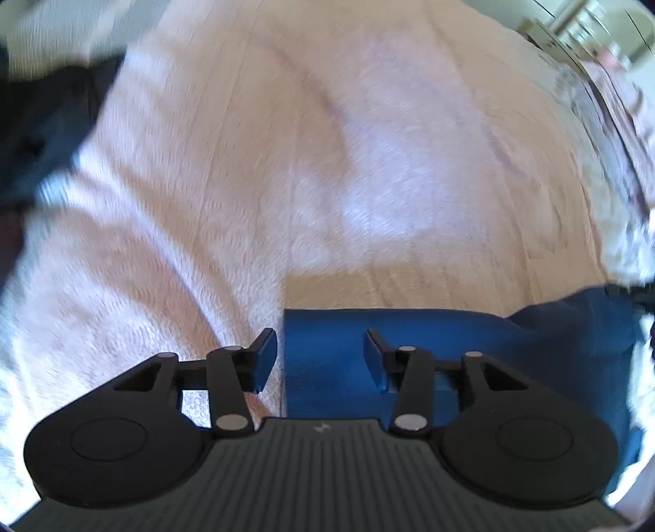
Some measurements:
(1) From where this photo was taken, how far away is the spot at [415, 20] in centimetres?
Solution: Around 43.4 cm.
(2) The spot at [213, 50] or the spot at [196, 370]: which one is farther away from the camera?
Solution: The spot at [213, 50].
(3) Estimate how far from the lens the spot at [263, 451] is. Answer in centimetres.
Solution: Around 5.3 cm.
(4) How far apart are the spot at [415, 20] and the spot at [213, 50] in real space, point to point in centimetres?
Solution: Around 41.8 cm.
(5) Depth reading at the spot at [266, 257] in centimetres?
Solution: Around 21.5 cm.
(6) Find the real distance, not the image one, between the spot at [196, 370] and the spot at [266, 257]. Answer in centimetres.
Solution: Around 13.5 cm.
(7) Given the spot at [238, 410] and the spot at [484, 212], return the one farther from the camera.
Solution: The spot at [484, 212].
